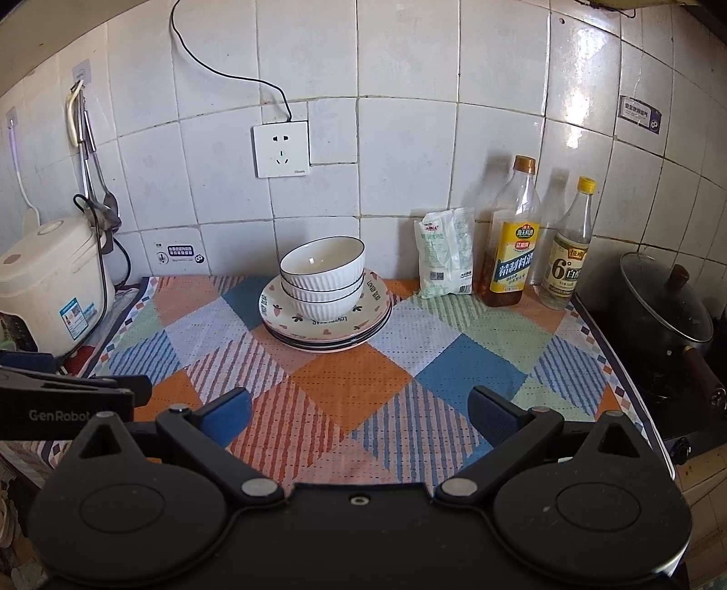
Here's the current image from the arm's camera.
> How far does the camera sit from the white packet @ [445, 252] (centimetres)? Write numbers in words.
Fifty-four centimetres
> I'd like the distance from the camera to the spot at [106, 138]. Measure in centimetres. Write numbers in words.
Forty-five centimetres
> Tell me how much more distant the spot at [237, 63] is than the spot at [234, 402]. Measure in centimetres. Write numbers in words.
Twenty-eight centimetres
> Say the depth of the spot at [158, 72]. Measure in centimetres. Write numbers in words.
Thirty-nine centimetres
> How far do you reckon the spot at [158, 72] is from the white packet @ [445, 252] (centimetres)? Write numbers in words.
Sixty centimetres
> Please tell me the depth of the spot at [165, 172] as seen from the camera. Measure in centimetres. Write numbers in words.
Fifty-one centimetres
